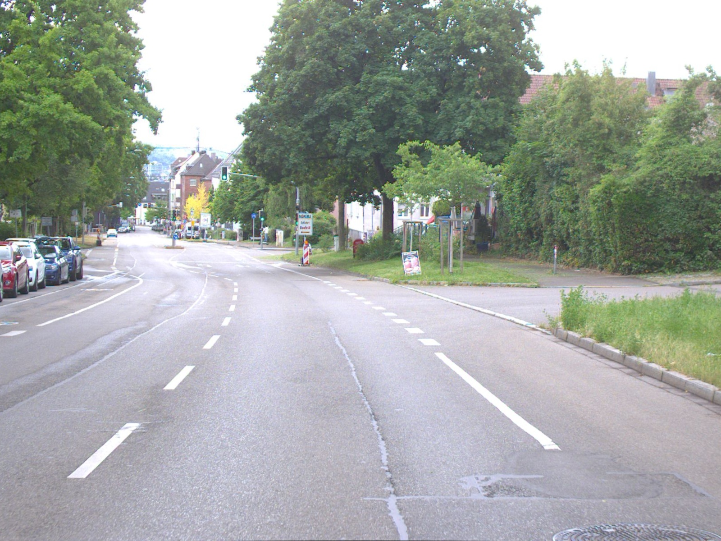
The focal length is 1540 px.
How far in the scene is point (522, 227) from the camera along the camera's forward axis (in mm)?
67632

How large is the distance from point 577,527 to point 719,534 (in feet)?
2.45

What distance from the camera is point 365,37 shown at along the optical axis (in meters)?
70.7

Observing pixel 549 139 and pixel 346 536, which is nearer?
pixel 346 536

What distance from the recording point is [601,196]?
5262cm

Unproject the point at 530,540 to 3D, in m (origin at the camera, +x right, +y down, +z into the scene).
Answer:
(0.88, 1.38, 7.97)

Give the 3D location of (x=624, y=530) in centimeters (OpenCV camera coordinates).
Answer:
(141, 138, 827)

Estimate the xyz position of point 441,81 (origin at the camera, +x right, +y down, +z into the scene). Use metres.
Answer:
(3.66, -8.50, 70.03)

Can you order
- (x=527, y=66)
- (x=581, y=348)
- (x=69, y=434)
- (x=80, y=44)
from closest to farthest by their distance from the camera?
(x=69, y=434) < (x=581, y=348) < (x=80, y=44) < (x=527, y=66)

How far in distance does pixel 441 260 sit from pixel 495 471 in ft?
159

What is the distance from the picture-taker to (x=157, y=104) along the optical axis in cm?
6145

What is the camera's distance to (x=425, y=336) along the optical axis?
2468 centimetres

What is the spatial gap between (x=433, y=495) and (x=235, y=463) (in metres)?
1.89

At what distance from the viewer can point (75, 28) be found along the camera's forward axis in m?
57.6

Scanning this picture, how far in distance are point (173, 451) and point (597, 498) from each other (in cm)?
348

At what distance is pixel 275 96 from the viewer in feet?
229

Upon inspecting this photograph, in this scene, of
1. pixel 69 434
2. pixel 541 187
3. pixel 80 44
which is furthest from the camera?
pixel 541 187

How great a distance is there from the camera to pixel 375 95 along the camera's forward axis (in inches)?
2739

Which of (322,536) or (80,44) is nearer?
(322,536)

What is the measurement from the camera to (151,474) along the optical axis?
10.1 metres

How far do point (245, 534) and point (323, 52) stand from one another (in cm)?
6328

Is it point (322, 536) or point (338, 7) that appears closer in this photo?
point (322, 536)

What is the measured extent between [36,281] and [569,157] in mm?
21503
